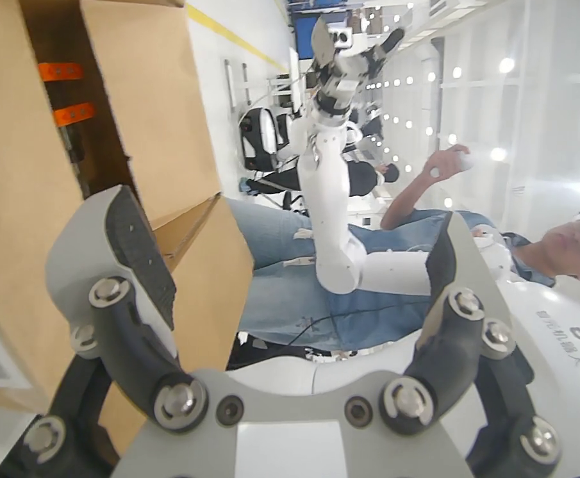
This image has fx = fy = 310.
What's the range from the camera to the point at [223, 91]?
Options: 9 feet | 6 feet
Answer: 9 feet
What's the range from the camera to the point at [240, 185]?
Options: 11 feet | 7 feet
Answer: 11 feet
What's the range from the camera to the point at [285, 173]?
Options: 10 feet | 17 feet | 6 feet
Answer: 10 feet
